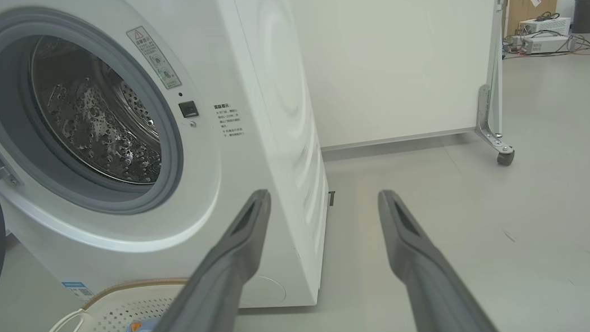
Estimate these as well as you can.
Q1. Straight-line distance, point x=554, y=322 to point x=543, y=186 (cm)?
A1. A string stretched from point x=554, y=322 to point x=543, y=186 would measure 42.9cm.

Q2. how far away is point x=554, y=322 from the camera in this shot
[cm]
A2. The z-distance from the camera to point x=554, y=322 is 42.9cm.

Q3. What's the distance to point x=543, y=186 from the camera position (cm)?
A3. Looking through the camera, point x=543, y=186 is about 71.2cm away.

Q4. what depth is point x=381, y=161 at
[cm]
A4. From the viewpoint of this photo, point x=381, y=161 is 102.5cm away.

